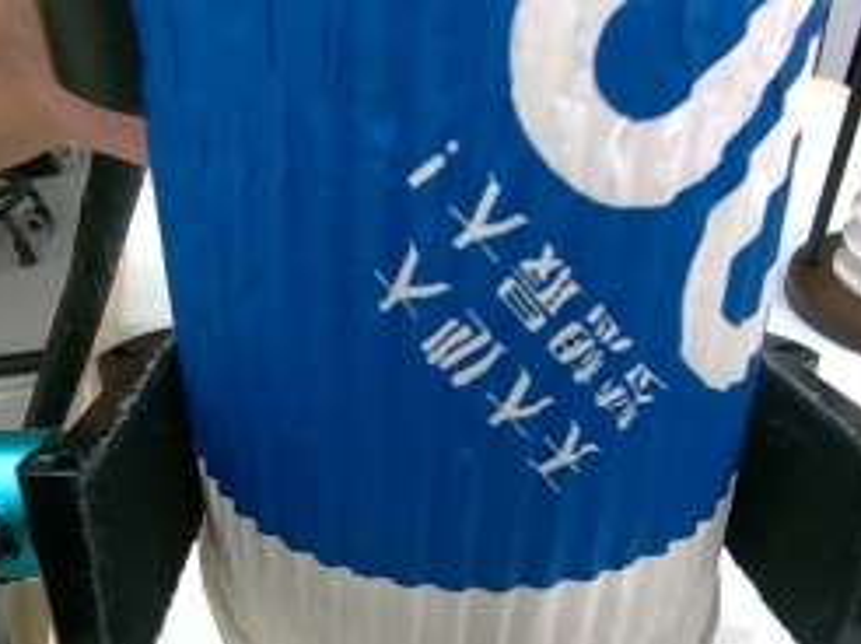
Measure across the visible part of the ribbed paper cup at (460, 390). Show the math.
True size: about 6.0 cm
Endpoints: (187, 390), (750, 390)
Apparent size = 750 - 187 = 563 px
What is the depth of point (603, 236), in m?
0.063
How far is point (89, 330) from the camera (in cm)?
36.2
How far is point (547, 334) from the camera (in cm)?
6.6
